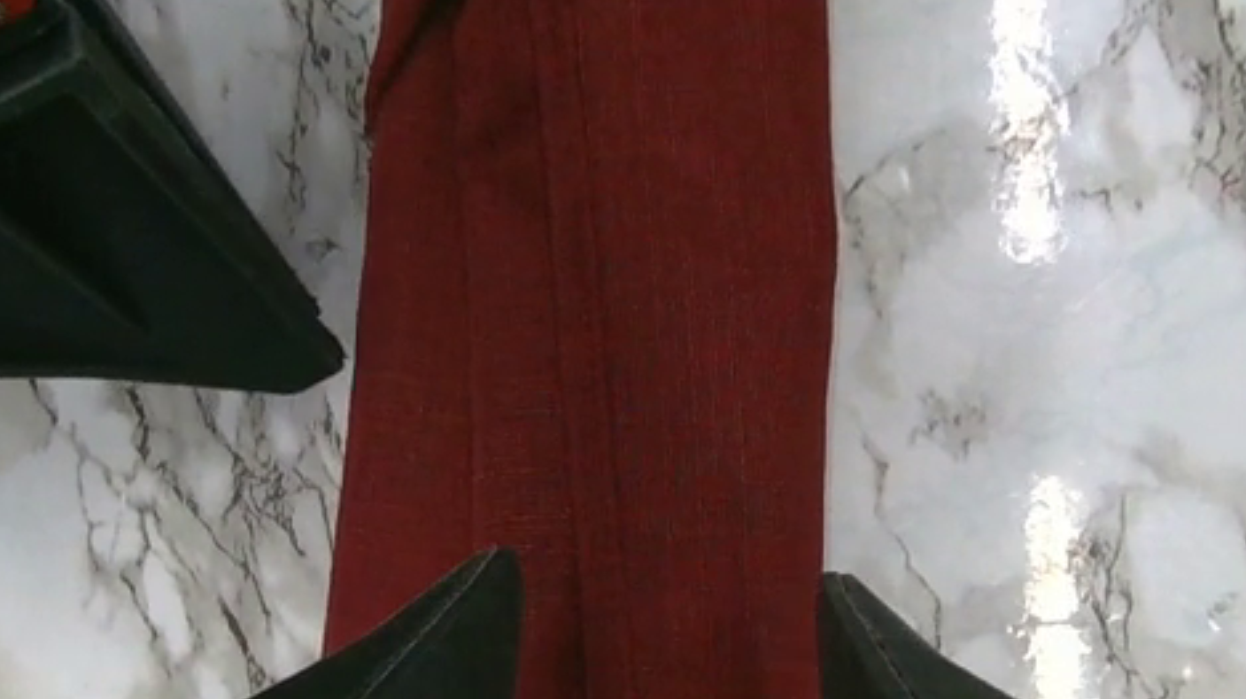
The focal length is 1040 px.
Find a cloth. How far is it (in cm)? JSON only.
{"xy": [593, 360], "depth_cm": 19.2}
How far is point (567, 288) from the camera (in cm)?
19.3
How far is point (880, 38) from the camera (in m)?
0.218
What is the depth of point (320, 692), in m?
0.096
